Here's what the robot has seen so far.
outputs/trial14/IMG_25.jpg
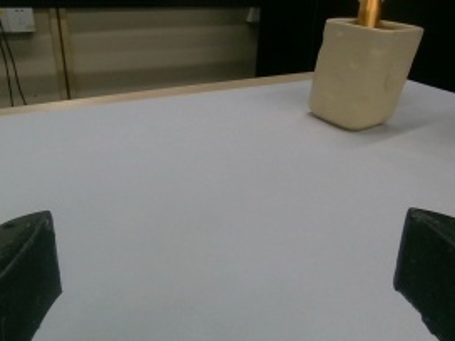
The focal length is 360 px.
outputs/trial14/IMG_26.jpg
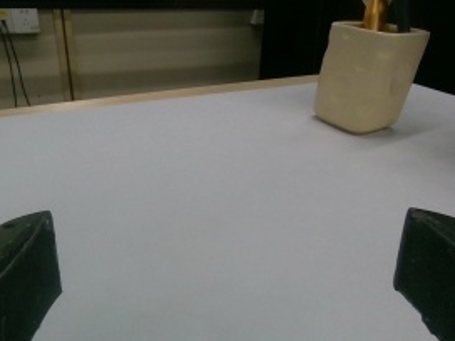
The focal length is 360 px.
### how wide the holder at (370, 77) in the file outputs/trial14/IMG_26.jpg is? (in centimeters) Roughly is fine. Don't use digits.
ten centimetres

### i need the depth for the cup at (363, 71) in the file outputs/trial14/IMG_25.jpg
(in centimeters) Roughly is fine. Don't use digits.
thirty-seven centimetres

